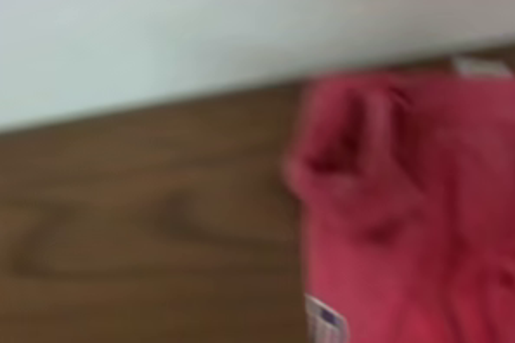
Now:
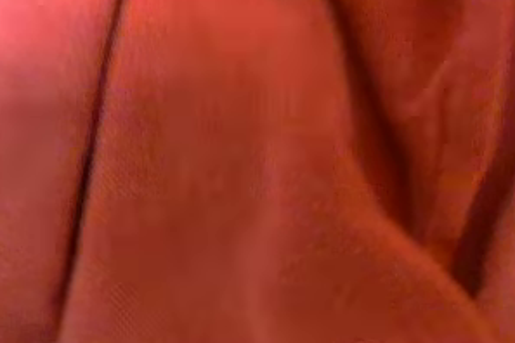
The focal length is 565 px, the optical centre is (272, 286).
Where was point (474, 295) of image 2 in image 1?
out of view
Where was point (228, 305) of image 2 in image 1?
out of view
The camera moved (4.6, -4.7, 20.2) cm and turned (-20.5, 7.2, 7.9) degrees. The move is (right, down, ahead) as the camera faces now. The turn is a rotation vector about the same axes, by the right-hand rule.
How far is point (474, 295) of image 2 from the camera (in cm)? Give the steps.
Same point in image 1: out of view, so can't triangulate
Depth by eye ≈ 9.7 cm
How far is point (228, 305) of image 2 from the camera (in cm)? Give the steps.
Same point in image 1: out of view, so can't triangulate
Depth by eye ≈ 9.2 cm
